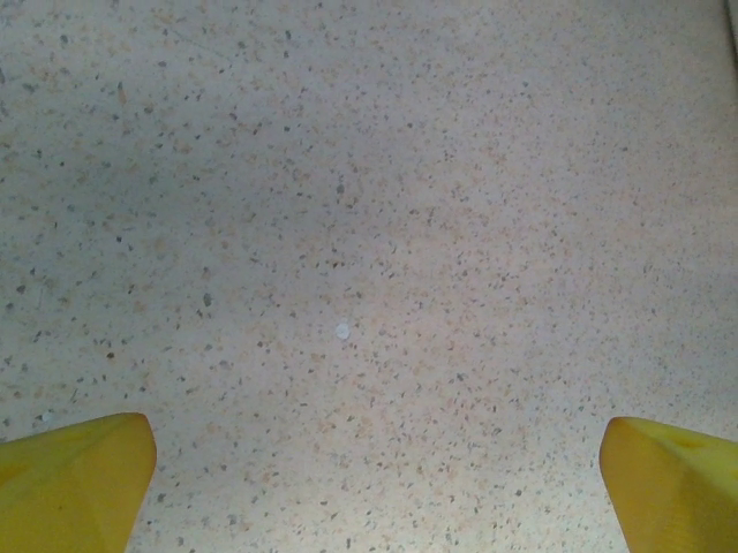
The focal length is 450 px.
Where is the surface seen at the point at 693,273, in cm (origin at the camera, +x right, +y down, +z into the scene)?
(26.8, -0.2, 36.7)

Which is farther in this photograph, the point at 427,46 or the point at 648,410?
the point at 648,410

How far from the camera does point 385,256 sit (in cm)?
23.1

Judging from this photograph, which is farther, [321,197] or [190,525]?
[321,197]

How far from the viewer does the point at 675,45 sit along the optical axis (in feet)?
1.37

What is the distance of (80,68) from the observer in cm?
18.0

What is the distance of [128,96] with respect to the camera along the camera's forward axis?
0.613ft

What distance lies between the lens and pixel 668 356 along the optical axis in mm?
332

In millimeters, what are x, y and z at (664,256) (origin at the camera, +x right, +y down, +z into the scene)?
(234, -15, 352)

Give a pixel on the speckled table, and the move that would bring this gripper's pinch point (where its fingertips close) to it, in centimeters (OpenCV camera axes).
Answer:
[346, 229], offset (-1.2, -5.7, 13.1)

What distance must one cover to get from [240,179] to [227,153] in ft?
0.04

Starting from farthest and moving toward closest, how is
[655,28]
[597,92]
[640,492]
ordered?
[655,28] → [597,92] → [640,492]

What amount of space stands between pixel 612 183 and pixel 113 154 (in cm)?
32.7

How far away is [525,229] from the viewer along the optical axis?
11.11 inches

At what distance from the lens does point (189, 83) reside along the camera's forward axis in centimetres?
20.0

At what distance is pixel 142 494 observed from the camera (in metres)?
0.09

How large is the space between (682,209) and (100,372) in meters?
0.43

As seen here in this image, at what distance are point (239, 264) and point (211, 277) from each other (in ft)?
0.04
